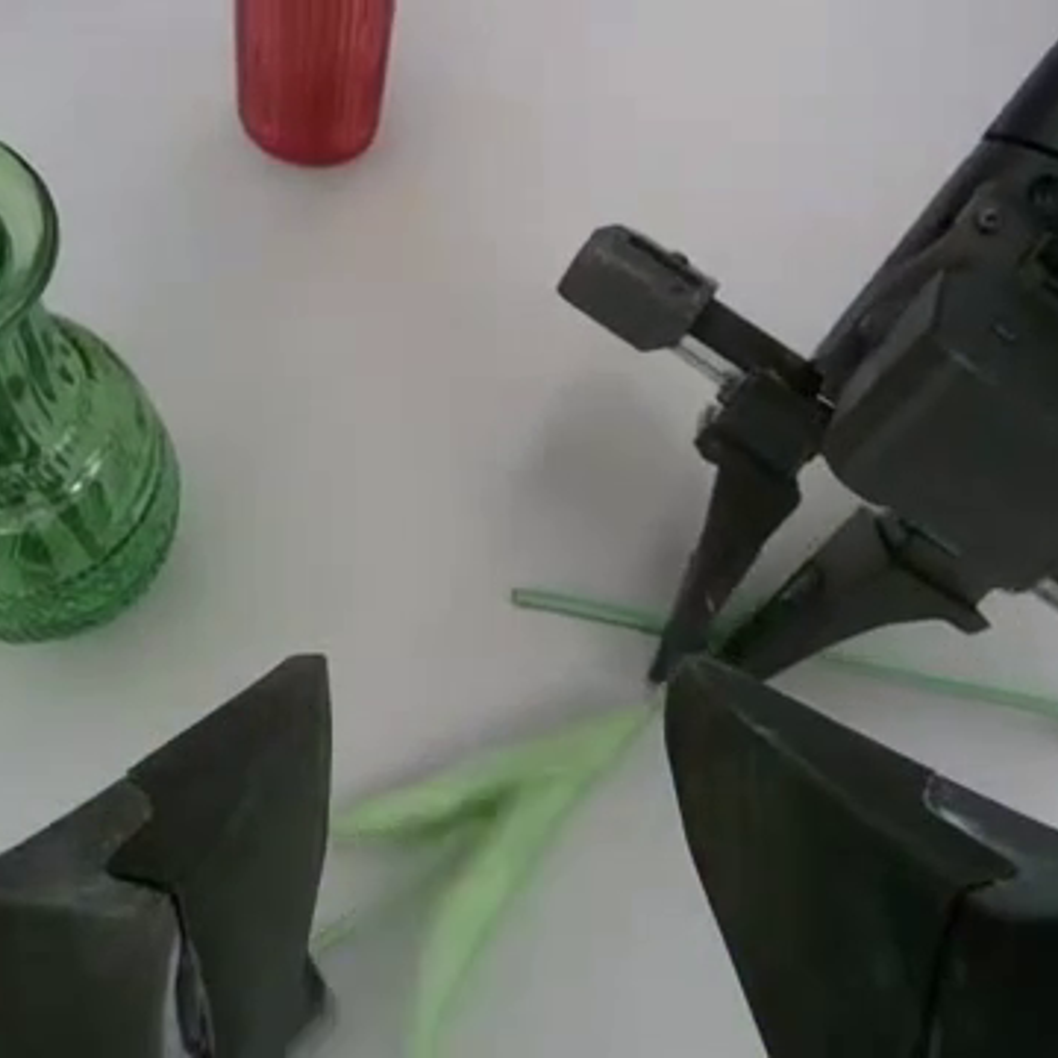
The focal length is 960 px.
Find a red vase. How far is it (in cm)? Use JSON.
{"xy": [295, 98], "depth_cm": 31.3}
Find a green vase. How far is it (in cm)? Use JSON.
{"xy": [1, 456], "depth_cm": 18.2}
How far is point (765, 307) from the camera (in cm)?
34.6
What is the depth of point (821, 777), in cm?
7.4
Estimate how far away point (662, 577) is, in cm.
29.8
